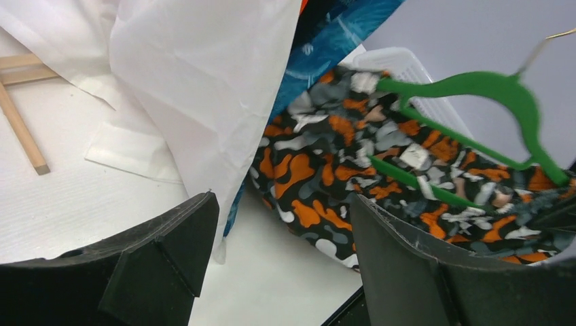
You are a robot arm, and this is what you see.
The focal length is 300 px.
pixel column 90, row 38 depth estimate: 0.400m
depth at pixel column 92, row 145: 0.400m
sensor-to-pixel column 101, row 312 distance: 0.063m
